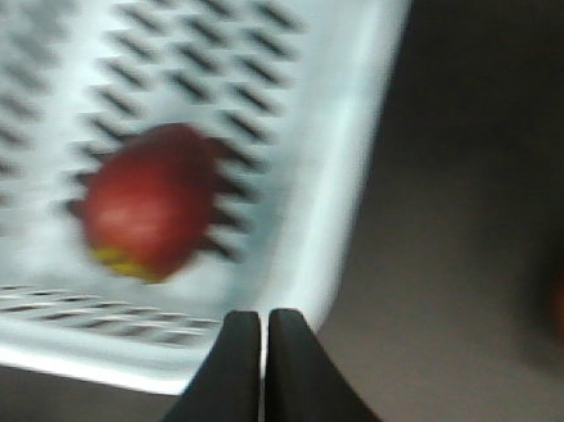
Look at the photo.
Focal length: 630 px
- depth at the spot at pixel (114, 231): 12.1 inches
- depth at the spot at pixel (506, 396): 14.4 inches
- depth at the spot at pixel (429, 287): 14.8 inches
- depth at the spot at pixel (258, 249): 14.8 inches
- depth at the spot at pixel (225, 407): 3.2 inches
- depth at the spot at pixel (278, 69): 15.7 inches
